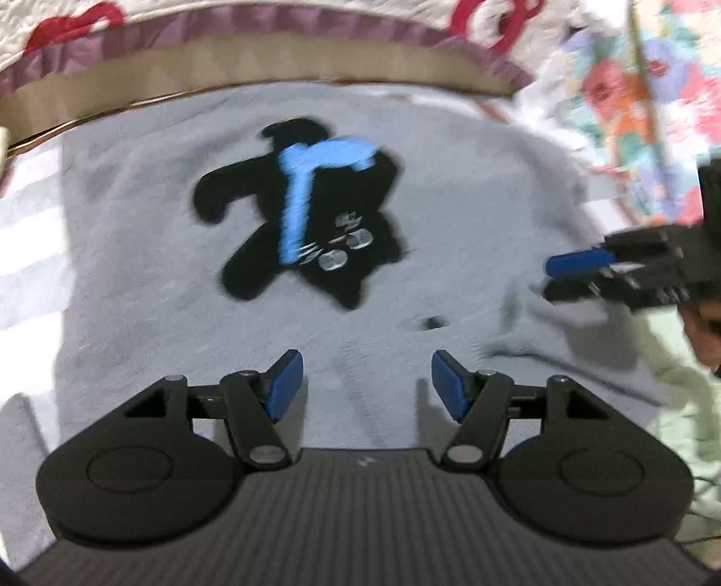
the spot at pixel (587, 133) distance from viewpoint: 563 mm.
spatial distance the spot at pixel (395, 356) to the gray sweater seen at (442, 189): 166 mm.
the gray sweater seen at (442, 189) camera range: 305 mm.
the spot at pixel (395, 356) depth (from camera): 232 mm.
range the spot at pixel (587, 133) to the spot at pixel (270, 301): 725 mm.
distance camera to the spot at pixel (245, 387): 88 mm.
